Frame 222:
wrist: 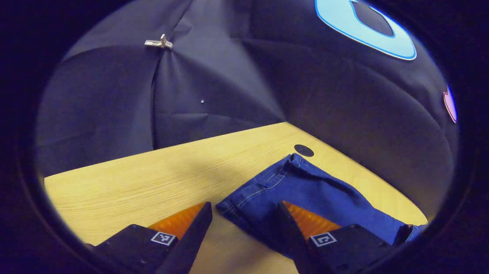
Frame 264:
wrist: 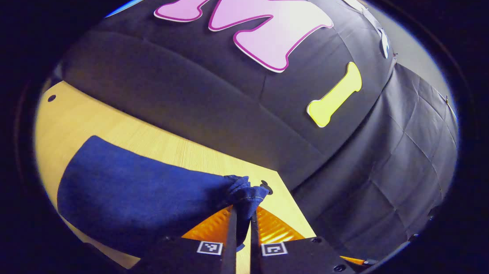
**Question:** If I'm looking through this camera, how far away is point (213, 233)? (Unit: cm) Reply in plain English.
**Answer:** Roughly 7.5 cm from the viewpoint.

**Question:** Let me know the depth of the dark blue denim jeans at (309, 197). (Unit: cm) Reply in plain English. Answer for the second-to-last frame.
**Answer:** Estimated at 16.5 cm.

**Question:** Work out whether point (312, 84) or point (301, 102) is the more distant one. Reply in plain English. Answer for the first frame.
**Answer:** Point (301, 102) is further away.

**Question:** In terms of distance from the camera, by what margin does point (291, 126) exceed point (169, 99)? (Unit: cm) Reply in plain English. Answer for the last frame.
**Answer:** Something like 12.1 cm.

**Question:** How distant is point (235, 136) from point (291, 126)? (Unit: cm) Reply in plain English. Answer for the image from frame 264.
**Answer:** About 16.6 cm, straight-line.

